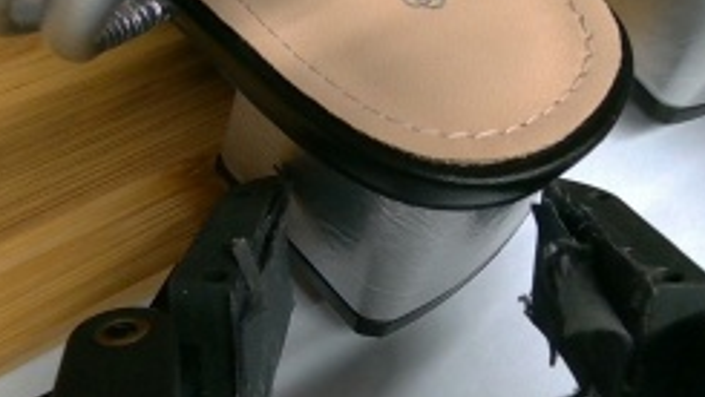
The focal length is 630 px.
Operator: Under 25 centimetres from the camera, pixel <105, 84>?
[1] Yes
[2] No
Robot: 1
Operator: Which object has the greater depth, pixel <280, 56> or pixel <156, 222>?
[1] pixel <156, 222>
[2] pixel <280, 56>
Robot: 1
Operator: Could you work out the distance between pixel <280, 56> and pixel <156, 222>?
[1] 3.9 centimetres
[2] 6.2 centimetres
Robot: 2
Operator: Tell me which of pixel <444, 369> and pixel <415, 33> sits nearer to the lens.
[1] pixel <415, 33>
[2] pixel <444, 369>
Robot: 1
